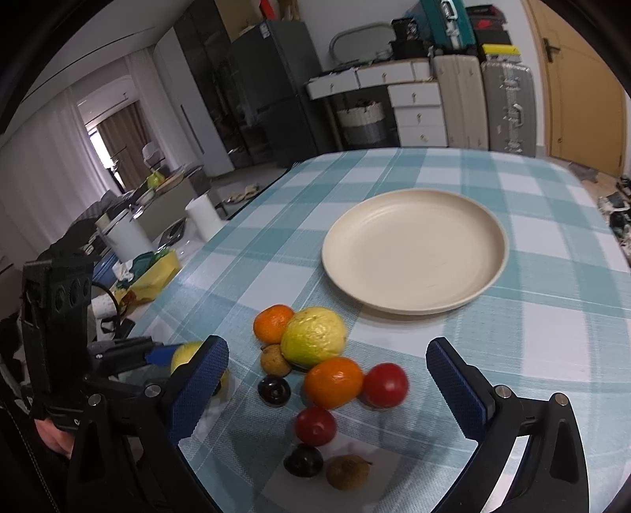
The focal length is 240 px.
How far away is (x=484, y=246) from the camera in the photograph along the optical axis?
0.242 metres

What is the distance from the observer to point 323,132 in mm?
2028

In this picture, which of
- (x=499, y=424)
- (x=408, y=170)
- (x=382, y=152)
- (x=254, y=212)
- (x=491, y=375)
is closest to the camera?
(x=499, y=424)

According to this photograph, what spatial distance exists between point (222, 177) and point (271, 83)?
180.8 cm

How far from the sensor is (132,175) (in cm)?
325.1

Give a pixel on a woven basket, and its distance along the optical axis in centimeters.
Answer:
(361, 122), 169.6 centimeters

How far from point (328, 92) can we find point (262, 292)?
6.708 ft

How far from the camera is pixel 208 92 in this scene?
2130 mm

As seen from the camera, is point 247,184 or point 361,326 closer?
point 361,326

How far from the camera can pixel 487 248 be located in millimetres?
236

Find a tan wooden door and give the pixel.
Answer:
[580, 87]

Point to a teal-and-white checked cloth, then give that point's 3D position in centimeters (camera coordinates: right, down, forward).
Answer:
(493,178), at (31.7, -18.0, 35.4)

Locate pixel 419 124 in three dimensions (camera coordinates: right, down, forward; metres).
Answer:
(0.723, -1.150, 1.526)

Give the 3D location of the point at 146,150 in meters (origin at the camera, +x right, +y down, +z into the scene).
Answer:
(-3.189, -2.157, 2.962)

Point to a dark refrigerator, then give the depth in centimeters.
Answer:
(272,91), 178.4 centimeters

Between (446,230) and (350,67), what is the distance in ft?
6.677

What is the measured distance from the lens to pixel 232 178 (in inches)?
114.77

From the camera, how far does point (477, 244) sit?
249mm

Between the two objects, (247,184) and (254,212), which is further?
(247,184)

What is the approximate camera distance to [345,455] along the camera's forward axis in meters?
0.133

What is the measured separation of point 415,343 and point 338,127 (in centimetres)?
223.5
